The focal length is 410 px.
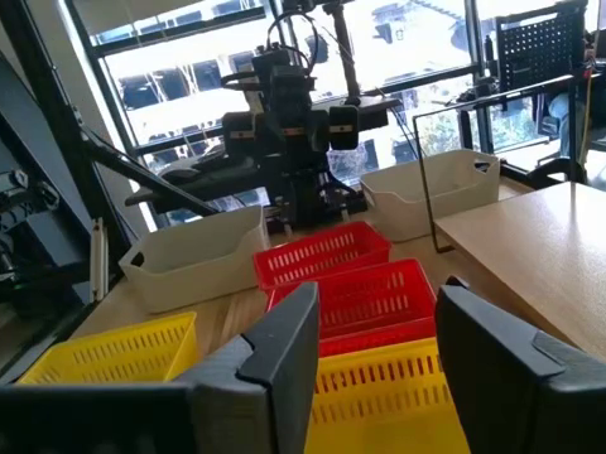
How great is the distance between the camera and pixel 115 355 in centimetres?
42.9

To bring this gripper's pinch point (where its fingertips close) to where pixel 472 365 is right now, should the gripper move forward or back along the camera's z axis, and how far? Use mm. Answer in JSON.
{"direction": "back", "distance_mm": 28}

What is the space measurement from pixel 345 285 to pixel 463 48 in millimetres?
3196

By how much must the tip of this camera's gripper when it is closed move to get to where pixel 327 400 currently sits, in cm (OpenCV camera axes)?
(-0.1, 11.2, 19.9)

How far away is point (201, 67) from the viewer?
10.163 ft

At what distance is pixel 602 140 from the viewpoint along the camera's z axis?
295.6 centimetres

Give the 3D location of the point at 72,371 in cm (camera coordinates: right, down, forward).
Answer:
(-23.2, 14.6, 43.4)

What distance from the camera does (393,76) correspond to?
312.0cm

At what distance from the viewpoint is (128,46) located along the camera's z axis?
9.934ft

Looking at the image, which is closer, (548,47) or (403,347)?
(403,347)

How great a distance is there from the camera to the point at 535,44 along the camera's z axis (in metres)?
2.211

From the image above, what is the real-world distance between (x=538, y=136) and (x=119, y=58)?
3.230 m

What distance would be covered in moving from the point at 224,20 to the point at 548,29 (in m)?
2.141

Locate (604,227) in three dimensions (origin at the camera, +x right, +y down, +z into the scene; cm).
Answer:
(31.1, 0.1, 39.5)

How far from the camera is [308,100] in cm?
59.5

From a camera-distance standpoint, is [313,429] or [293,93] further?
[293,93]

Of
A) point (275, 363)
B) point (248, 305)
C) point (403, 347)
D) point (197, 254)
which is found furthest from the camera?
point (197, 254)

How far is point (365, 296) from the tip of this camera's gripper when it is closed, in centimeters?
32.3

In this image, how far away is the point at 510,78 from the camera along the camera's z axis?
228.5 centimetres

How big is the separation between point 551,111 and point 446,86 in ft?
2.683

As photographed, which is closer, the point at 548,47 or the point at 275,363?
the point at 275,363

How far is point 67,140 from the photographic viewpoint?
72.1 centimetres

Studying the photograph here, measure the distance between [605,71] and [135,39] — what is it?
3.143 meters

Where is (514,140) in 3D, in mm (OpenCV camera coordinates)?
(1688, -690, 3126)

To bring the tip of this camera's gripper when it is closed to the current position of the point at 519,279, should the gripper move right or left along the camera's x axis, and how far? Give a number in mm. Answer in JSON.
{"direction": "right", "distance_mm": 175}

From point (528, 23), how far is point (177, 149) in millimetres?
2539

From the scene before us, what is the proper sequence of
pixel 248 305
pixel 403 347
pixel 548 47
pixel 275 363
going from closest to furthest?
pixel 275 363 < pixel 403 347 < pixel 248 305 < pixel 548 47
